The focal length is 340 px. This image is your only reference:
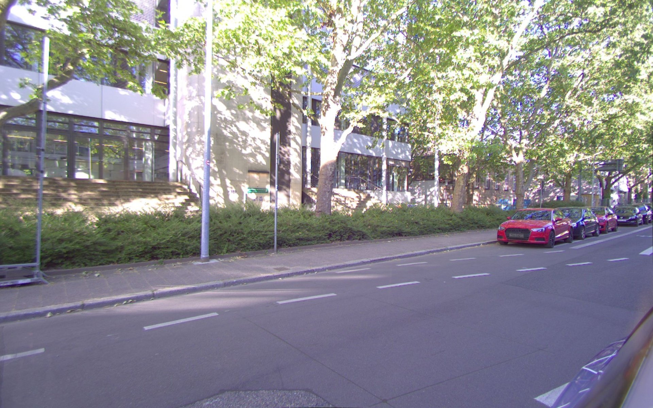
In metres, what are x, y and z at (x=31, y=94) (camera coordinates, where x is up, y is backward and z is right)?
(2.09, -6.93, -5.96)

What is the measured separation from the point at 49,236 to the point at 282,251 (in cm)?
517

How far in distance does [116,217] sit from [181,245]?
174cm

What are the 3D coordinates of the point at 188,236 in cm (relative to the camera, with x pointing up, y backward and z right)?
(-88, -839, -331)

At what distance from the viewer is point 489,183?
52372 mm

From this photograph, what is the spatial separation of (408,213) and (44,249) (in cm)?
1287

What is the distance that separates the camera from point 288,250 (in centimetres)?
956

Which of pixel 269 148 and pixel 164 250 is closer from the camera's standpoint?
pixel 164 250

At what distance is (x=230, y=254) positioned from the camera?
8.58m

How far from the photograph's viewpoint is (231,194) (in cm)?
1711

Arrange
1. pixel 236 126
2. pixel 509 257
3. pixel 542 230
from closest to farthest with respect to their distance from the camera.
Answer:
pixel 509 257
pixel 542 230
pixel 236 126

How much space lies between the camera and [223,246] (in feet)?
28.4

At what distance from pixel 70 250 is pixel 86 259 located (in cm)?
34

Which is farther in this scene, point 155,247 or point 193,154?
point 193,154

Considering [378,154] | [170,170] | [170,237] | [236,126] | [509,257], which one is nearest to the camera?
[170,237]

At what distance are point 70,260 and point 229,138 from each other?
1120 centimetres

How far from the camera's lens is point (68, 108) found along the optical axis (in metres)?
16.8

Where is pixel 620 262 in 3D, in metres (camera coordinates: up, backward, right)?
(-1.53, -8.61, 7.59)

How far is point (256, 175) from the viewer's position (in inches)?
710

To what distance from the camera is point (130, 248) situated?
24.0 feet

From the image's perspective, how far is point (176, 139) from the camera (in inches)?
643

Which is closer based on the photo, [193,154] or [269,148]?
[193,154]

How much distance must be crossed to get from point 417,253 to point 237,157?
35.2 feet
